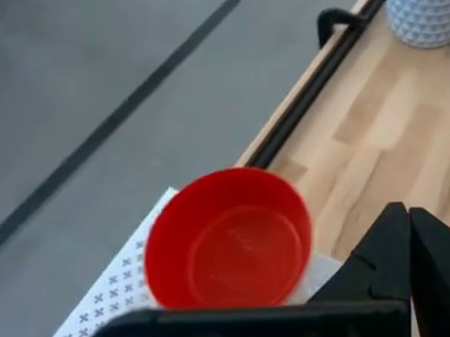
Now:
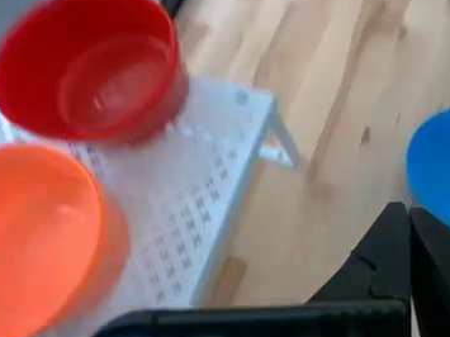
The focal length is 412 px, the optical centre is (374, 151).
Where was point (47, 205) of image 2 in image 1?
out of view
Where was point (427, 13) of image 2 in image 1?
out of view
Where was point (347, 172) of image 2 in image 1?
out of view
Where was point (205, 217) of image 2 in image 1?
out of view
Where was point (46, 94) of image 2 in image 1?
[178, 259]
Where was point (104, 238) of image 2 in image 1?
out of view
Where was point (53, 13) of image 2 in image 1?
[201, 187]
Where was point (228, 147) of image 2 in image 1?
hidden
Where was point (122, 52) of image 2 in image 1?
[247, 220]
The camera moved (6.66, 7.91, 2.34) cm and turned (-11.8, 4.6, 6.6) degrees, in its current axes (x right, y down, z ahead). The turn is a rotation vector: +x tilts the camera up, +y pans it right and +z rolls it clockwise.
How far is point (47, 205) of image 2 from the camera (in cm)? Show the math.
In image 1: out of view, so can't triangulate
Depth by eye ≈ 26.9 cm
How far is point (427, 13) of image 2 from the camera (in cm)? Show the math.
In image 1: out of view, so can't triangulate
Depth by eye ≈ 51.3 cm
